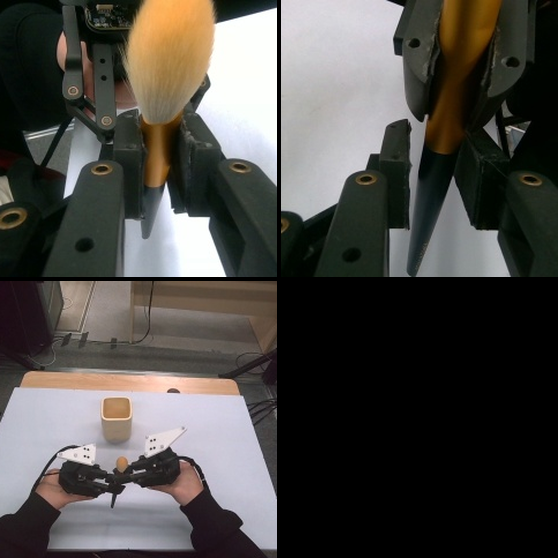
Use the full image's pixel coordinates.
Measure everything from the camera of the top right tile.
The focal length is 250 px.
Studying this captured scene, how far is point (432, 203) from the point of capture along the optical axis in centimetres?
12.0

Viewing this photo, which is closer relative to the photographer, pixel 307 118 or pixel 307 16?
pixel 307 118

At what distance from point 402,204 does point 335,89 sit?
21.8cm

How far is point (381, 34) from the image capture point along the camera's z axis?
14.51 inches

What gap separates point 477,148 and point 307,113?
7.62 inches

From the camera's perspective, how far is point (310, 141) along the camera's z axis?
0.214 meters

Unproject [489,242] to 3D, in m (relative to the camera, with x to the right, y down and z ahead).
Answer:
(0.058, 0.088, 0.213)

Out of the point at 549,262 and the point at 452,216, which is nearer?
the point at 549,262

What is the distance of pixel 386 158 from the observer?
0.078 meters

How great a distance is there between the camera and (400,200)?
0.078 metres

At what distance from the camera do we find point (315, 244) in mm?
63

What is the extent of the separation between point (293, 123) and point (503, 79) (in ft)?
0.647

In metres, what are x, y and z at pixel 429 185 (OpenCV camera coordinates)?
(0.004, 0.020, 0.109)

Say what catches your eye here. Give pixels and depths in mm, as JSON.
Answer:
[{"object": "tapering black handle", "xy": [430, 202], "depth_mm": 119}, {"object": "gold ferrule", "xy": [457, 74], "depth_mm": 88}]

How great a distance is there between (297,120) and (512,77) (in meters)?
0.199

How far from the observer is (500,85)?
82 millimetres

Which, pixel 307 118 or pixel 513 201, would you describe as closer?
pixel 513 201

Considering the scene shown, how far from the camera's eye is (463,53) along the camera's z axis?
0.273 ft
